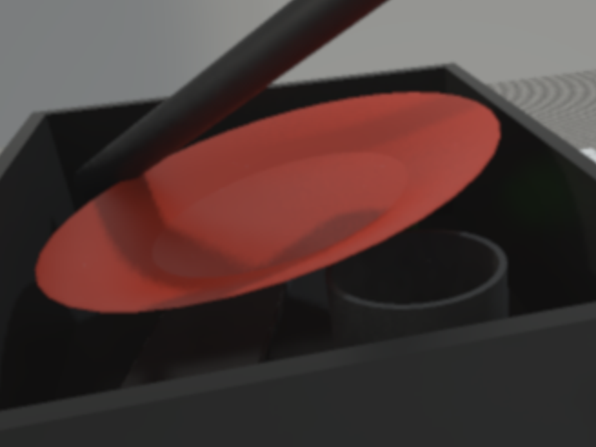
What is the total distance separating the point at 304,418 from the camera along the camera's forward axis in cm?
24.3

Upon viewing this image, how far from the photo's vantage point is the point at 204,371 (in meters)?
0.459

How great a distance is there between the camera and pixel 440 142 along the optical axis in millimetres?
435

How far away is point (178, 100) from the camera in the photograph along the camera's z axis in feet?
1.483

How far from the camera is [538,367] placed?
245mm

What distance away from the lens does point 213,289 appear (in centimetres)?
35.0

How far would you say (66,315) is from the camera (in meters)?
0.536
